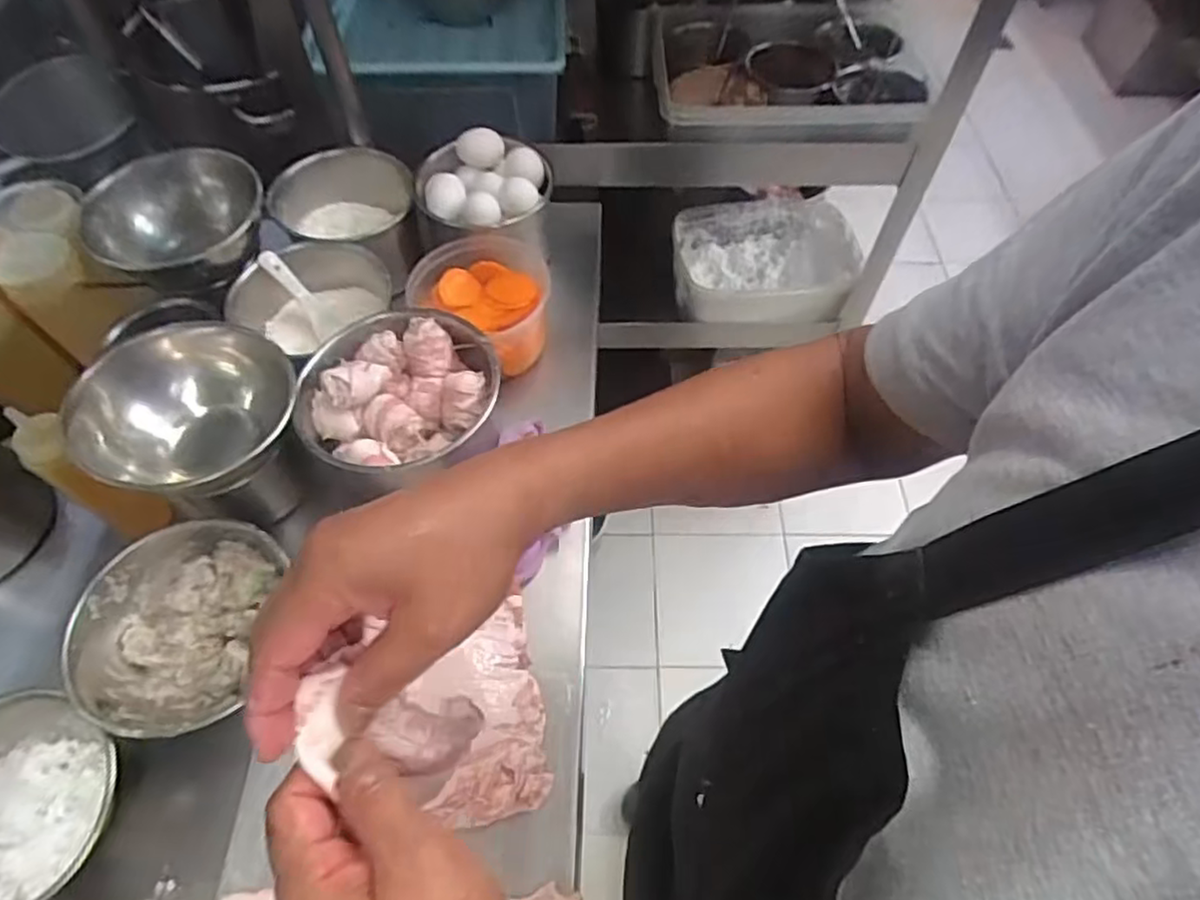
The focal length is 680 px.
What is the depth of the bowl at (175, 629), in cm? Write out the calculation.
Opposite edges: (71, 701), (283, 550)
Physical size ≈ 21.0 cm
Size in pixels = sqrt((283 - 71)^2 + (701 - 550)^2) = 260 px
Depth = focal length * physical size / size in pixels = 680 * 21.0 / 260 = 54.9 cm
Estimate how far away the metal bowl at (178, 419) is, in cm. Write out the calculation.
Opposite edges: (60, 410), (292, 410)
Physical size ≈ 19.6 cm
Size in pixels = 292 - 60 = 232 px
Depth = focal length * physical size / size in pixels = 680 * 19.6 / 232 = 57.4 cm
